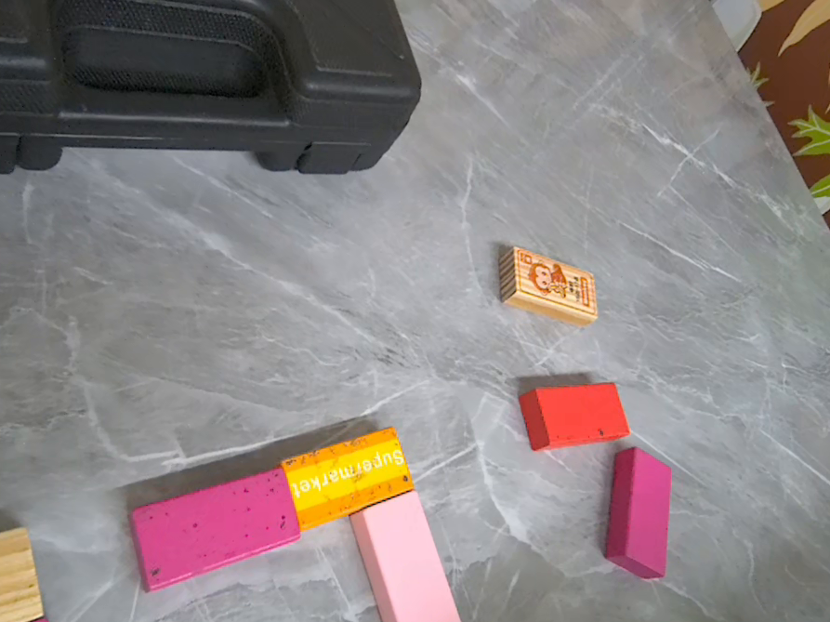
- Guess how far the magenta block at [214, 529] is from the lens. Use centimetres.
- 23.7 cm.
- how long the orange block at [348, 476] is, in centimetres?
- 5.4 cm.
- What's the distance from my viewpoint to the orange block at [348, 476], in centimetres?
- 26.9 cm.
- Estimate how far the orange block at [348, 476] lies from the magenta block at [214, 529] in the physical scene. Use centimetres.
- 6.1 cm.
